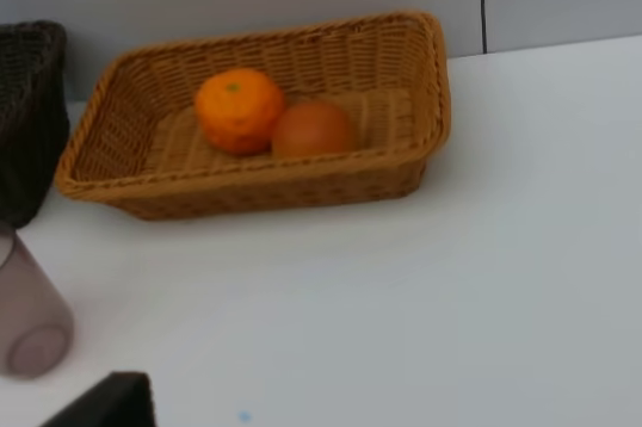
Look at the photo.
**Question:** From the tips of the fingers, how far forward along the approach axis is the mauve cup?
**Answer:** 12.0 in.

**Question:** Does the mauve cup lie on the left-hand or right-hand side of the gripper?
**Answer:** Left.

